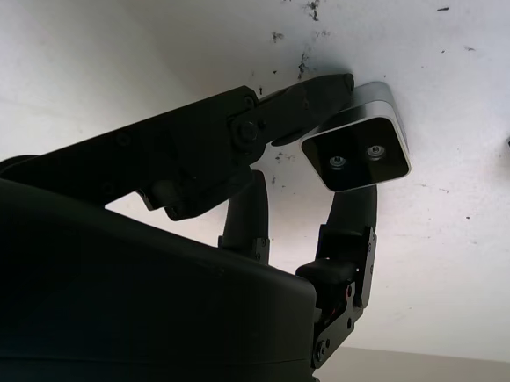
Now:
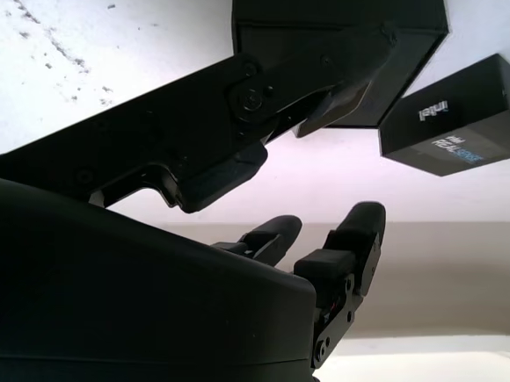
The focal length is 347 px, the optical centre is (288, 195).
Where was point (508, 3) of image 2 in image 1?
out of view
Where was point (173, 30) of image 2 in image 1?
[481, 52]
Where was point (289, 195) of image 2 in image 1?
[380, 303]
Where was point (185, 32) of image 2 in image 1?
[493, 57]
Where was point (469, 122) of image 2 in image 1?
out of view
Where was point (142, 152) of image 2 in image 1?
on the gripper
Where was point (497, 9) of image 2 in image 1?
out of view
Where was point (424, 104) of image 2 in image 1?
out of view
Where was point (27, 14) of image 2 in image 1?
out of view
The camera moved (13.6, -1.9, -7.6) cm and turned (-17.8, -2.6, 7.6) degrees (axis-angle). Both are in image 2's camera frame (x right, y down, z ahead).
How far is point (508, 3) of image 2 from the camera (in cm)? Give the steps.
Same point in image 1: out of view, so can't triangulate
Depth ≈ 17.7 cm
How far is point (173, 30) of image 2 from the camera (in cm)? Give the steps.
Same point in image 1: (481, 52)
Lens distortion: small
Corrected for the turn = (481, 52) rotated by (17.8, 2.6, -7.6) degrees = (515, -141)
Disparity in x = 515 − 173 = 342 px
Pixels from centre = 515 − 288 = 227 px
Depth = (focal length × move right − pixels from centre × move ahead) / disparity = (347 × 13.6 − 227 × (-7.6)) / 342 = (4719.2 − (-1725.2)) / 342 = 6444.4 / 342 = 18.8 cm
